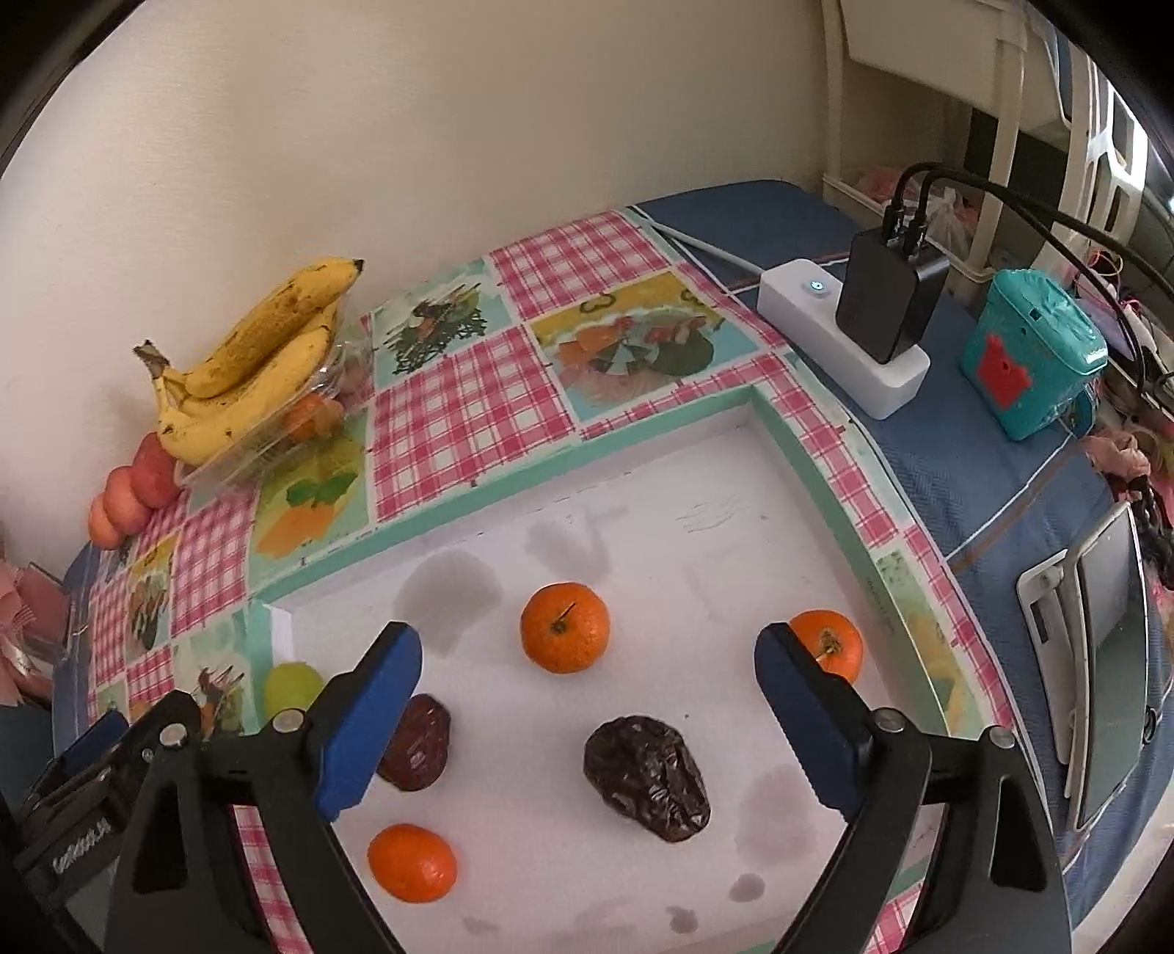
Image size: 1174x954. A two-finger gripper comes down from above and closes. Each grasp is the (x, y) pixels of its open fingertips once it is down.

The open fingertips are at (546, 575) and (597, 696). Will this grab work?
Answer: Yes

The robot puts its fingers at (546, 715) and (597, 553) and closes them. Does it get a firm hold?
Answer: Yes

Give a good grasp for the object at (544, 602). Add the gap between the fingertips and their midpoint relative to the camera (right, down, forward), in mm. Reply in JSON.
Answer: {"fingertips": [[531, 688], [613, 578]], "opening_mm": 59, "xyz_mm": [-5, 54, 184]}

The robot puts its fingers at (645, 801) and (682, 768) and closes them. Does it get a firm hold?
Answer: No

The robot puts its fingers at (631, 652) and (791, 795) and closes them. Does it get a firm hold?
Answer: No

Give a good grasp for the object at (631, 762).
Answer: [[594, 816], [715, 730]]

